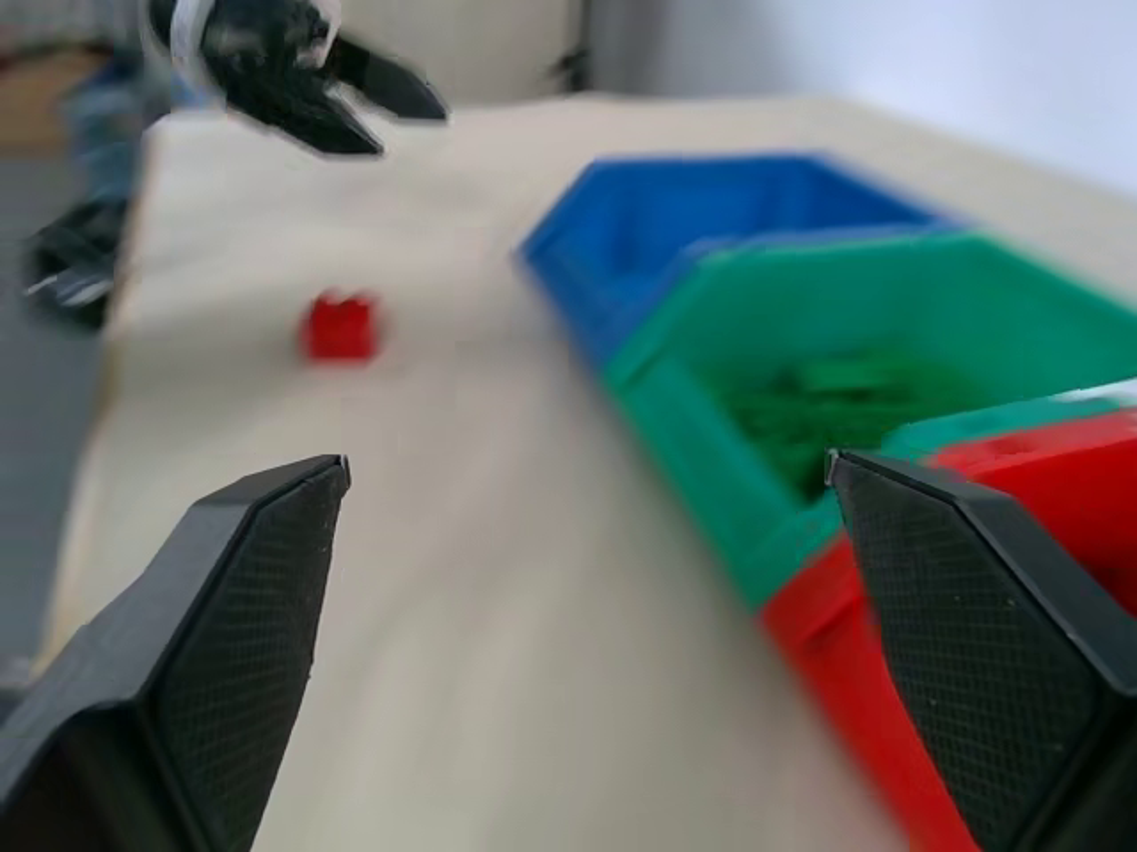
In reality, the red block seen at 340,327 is 36mm wide.
